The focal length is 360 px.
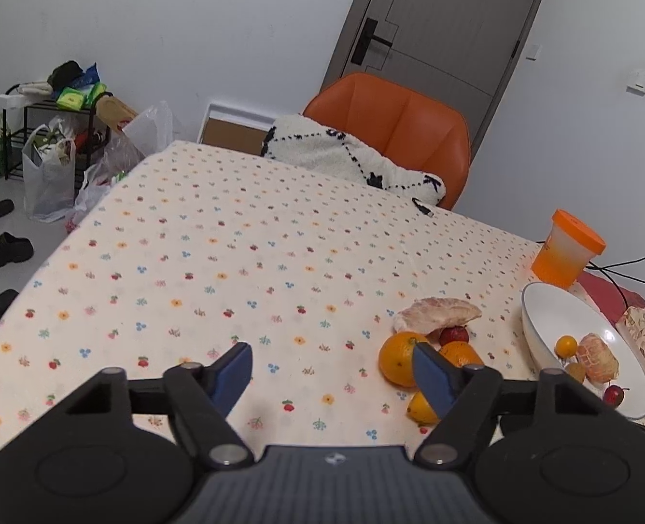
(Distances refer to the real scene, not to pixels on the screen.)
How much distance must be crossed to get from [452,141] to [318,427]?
871 millimetres

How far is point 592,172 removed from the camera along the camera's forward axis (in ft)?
3.197

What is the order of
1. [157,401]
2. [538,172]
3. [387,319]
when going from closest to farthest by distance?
[157,401] < [387,319] < [538,172]

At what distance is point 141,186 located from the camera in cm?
33.4

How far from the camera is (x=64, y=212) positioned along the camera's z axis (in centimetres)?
127.9

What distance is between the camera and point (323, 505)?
0.047 metres

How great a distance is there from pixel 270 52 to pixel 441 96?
84.2 cm

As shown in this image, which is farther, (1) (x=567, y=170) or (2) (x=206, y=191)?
(1) (x=567, y=170)

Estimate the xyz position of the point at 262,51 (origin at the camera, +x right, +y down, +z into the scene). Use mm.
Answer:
(-274, -940, 1398)

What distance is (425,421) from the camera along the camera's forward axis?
8.09 inches

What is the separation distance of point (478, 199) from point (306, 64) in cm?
104.8

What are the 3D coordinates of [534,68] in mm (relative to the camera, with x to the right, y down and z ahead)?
(995, -923, 1304)

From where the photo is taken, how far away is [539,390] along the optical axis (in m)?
0.078

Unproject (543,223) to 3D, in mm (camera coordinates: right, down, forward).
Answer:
(855, -152, 1197)

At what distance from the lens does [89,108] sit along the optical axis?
124.9 cm

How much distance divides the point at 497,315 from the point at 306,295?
0.212m

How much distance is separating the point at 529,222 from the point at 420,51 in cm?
91.9

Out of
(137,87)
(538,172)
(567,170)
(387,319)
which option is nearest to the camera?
(387,319)

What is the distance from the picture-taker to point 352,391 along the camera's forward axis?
0.710 ft

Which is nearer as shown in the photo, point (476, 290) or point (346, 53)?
point (476, 290)

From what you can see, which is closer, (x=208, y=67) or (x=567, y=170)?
(x=567, y=170)

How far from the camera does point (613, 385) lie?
0.867ft

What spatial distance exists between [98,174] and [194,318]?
153.5 cm
